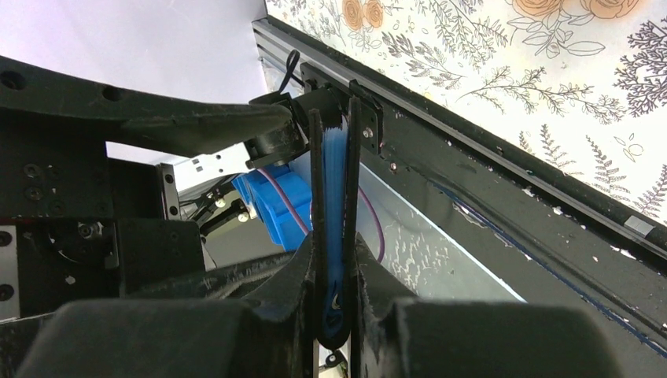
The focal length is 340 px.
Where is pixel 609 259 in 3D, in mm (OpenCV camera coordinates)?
(199, 49, 245)

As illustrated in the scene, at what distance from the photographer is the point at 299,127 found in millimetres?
438

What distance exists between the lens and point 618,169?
215 mm

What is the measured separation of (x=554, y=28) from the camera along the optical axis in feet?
0.69

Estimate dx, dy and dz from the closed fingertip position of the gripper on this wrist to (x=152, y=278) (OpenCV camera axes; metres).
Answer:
(-0.090, 0.024, 0.017)

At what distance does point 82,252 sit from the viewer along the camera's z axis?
154 mm

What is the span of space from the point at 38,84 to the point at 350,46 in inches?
13.21

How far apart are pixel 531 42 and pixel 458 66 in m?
0.07

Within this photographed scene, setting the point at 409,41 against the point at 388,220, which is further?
the point at 388,220

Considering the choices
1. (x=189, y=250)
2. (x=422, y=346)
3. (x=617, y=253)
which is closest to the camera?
(x=422, y=346)

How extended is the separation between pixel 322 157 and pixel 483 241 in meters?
0.30

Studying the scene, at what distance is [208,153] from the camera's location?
0.657 feet

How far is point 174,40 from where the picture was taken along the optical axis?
612 millimetres

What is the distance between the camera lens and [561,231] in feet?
0.88

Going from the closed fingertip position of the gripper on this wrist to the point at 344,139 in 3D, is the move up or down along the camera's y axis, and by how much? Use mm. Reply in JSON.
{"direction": "up", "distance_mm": 35}

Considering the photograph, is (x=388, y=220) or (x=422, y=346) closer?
(x=422, y=346)

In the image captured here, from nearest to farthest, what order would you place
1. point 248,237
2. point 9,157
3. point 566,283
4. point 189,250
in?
point 9,157 → point 189,250 → point 566,283 → point 248,237

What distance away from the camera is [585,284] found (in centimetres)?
27.2

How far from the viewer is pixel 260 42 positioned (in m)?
0.67

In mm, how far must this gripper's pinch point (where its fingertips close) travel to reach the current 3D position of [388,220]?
388

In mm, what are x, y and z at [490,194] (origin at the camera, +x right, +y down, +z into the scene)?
(145, 2, 320)

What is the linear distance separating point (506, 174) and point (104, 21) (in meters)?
0.64

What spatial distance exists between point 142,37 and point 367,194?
0.47 meters

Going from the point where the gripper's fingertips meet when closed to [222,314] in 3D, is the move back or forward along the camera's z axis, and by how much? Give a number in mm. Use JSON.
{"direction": "back", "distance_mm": 114}

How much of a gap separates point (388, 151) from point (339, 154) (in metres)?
0.34

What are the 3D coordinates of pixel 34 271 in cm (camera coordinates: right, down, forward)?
(-12.3, 3.2, 13.7)

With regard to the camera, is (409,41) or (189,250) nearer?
(189,250)
